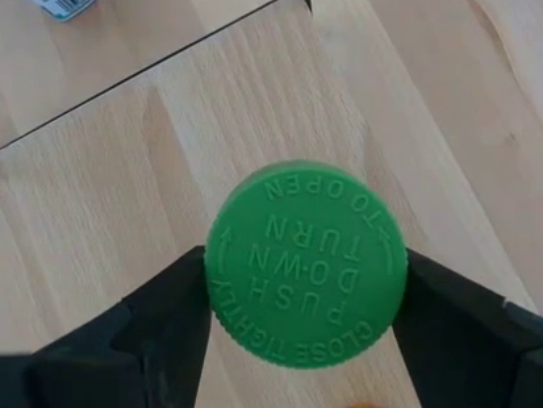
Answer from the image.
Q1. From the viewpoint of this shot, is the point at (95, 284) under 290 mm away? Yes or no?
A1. Yes

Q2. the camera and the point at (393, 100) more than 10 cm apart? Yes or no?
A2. Yes

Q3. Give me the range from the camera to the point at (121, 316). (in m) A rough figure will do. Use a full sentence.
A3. The point at (121, 316) lies at roughly 0.07 m from the camera.

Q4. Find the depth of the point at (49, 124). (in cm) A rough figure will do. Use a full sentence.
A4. Seen from the camera, the point at (49, 124) lies at a depth of 22 cm.

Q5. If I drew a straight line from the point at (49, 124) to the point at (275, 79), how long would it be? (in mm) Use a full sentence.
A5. In the real scene, the point at (49, 124) and the point at (275, 79) are separated by 123 mm, point to point.

